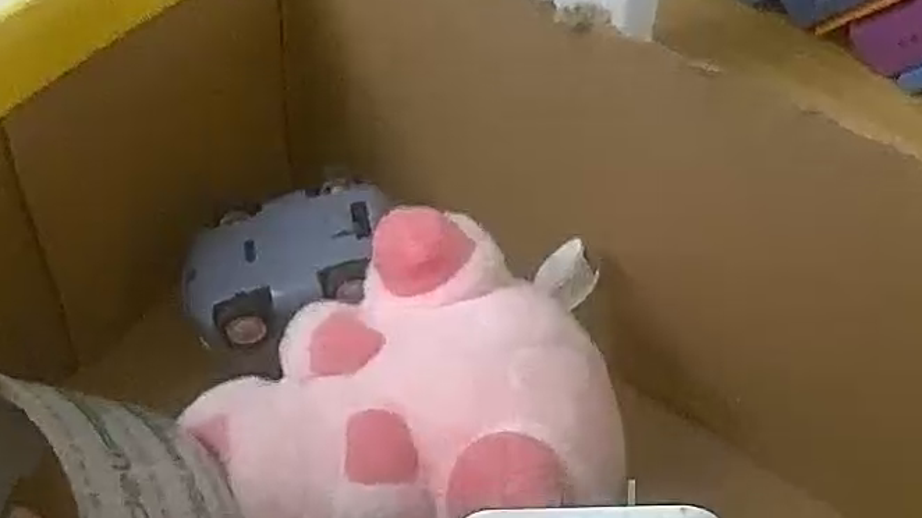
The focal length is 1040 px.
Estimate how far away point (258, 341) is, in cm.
24.9
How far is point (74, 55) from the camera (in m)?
0.21
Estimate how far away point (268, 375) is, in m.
0.25
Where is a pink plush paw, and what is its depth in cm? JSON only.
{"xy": [509, 469], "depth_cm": 19.5}
